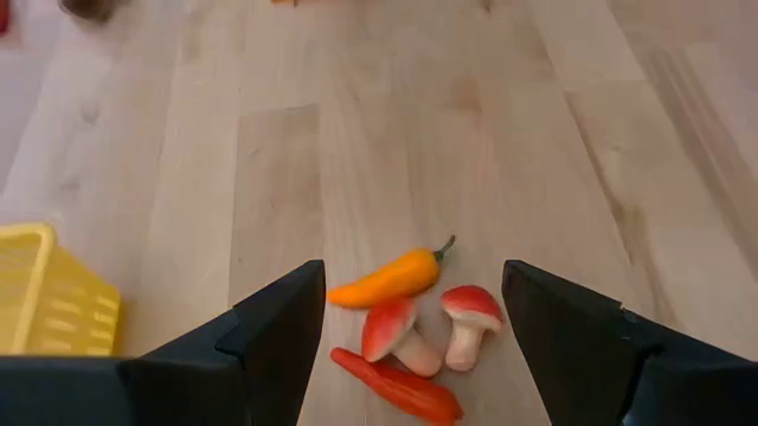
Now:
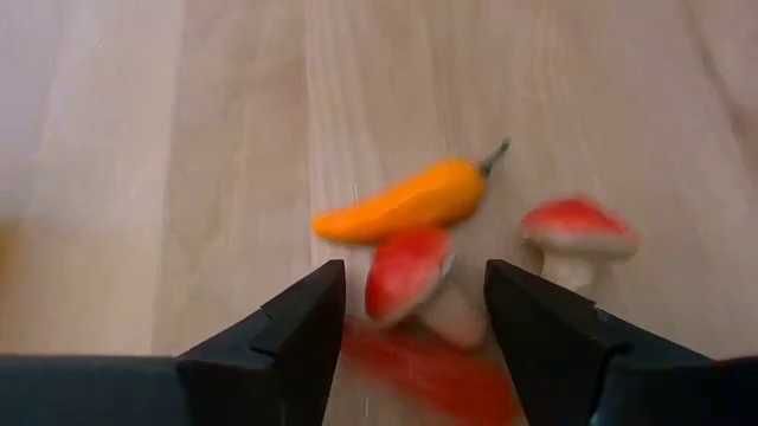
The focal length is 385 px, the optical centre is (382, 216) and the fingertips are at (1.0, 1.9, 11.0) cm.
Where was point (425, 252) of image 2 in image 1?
[397, 314]
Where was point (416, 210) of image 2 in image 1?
[393, 286]
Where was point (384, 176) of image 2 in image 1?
[374, 260]
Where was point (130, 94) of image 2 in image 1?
[202, 206]
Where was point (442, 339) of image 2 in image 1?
[410, 369]
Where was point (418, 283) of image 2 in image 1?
[391, 334]
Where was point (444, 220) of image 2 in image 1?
[411, 292]
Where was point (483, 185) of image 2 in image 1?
[438, 265]
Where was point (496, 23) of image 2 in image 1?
[451, 145]
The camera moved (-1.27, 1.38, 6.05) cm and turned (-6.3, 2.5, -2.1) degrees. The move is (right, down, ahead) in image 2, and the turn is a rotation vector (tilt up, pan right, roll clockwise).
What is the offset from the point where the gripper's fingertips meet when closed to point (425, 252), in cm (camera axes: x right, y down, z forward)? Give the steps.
Match in image 1: (397, 314)
Lens distortion: small
With the camera's turn undone = (397, 314) rotated by (6.3, -2.5, 2.1) degrees = (377, 270)
Disparity in x = 377 - 425 = -48 px
Pixels from centre = 377 - 382 = -5 px
Depth = (focal length × move right - pixels from centre × move ahead) / disparity = (385 × (-1.27) - (-5) × 6.05) / (-48) = (-488.95 - (-30.25)) / (-48) = -458.7 / (-48) = 9.6 cm
Right of the camera = (x - centre x) × depth / focal length = (425 - 382) × 9.6 / 385 = 1.1 cm
Down from the camera = (y - centre y) × depth / focal length = (252 - 216) × 9.6 / 385 = 0.9 cm
Offset = (right, down, depth) - fingertips = (1.1, 0.9, 9.6) - (1.0, 1.9, 11.0) = (0.1, -1.0, -1.4) cm
Between the fingers? maybe
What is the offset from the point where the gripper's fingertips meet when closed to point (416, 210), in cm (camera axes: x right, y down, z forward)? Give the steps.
Match in image 1: (393, 286)
Lens distortion: small
With the camera's turn undone = (393, 286) rotated by (6.3, -2.5, 2.1) degrees = (374, 243)
Disparity in x = 374 - 416 = -42 px
Pixels from centre = 374 - 382 = -8 px
Depth = (focal length × move right - pixels from centre × move ahead) / disparity = (385 × (-1.27) - (-8) × 6.05) / (-42) = (-488.95 - (-48.4)) / (-42) = -440.55 / (-42) = 10.5 cm
Right of the camera = (x - centre x) × depth / focal length = (416 - 382) × 10.5 / 385 = 0.9 cm
Down from the camera = (y - centre y) × depth / focal length = (210 - 216) × 10.5 / 385 = -0.2 cm
Offset = (right, down, depth) - fingertips = (0.9, -0.2, 10.5) - (1.0, 1.9, 11.0) = (-0.1, -2.1, -0.5) cm
Between the fingers? no
